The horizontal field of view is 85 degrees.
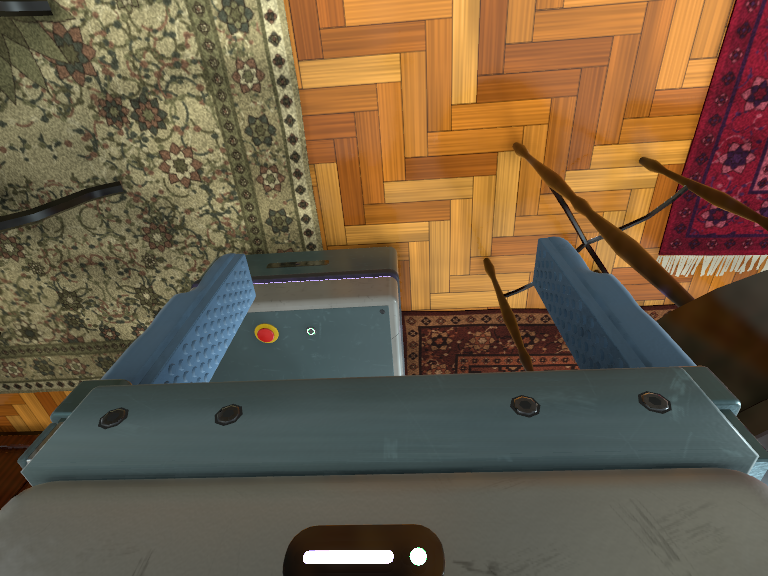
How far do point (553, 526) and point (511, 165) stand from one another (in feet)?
3.098

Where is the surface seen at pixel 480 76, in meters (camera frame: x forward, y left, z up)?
(0.823, -0.190, 0.417)

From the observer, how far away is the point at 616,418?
0.066 meters

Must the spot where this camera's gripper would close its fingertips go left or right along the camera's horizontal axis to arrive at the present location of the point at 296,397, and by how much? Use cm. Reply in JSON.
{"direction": "left", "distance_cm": 1.8}

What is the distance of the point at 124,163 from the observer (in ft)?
3.045

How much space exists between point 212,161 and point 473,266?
0.653 meters

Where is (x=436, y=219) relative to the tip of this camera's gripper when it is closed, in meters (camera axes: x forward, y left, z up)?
(0.816, -0.121, 0.153)

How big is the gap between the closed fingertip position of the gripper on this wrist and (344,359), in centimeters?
72.7

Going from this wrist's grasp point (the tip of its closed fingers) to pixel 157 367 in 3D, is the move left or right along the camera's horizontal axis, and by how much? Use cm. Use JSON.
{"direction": "left", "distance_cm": 6.0}

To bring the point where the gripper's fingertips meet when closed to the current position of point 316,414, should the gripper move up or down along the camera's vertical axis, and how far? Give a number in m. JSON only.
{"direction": "down", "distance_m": 0.029}

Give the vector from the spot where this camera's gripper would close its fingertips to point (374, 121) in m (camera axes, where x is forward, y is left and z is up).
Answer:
(0.708, 0.022, 0.340)

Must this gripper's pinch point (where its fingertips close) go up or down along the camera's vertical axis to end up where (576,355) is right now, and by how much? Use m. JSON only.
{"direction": "down", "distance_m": 0.028}

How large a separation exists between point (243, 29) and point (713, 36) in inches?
34.64

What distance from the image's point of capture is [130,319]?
3.775 feet

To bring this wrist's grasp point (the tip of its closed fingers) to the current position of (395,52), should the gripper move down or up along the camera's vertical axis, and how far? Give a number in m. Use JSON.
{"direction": "up", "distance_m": 0.447}

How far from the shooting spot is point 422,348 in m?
1.173

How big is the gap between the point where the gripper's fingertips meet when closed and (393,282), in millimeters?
680

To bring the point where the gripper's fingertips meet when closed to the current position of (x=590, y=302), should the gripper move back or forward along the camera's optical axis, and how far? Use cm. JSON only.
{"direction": "back", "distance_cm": 4.7}

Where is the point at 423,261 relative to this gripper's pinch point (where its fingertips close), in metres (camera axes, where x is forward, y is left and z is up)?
(0.874, -0.096, 0.058)

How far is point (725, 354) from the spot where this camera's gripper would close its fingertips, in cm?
27.6
